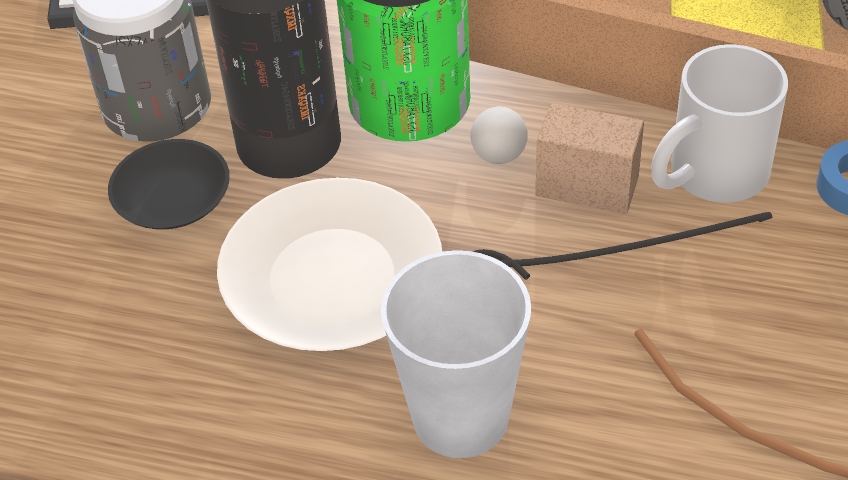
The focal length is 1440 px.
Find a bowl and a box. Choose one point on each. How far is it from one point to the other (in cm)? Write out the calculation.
Bowl: pixel (168, 184), depth ≈ 101.1 cm
Box: pixel (588, 158), depth ≈ 94.9 cm
Gap across the image ≈ 28.8 cm
Depth gap = 101.1 - 94.9 = 6.2 cm
Total distance = sqrt(gap across the image^2 + depth gap^2) = sqrt(28.8^2 + 6.2^2) = 29.5 cm
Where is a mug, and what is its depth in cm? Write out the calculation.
Location: (719, 138)
Edge pixels: (703, 198), (743, 46)
Apparent size = sqrt((743 - 703)^2 + (198 - 46)^2) = 157 px
Actual size ≈ 10.5 cm
Distance = focal length * actual size / apparent size = 1440 * 10.5 / 157 = 96.3 cm
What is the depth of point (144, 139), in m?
1.036
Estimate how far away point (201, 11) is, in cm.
112.9
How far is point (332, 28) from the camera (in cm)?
111.9
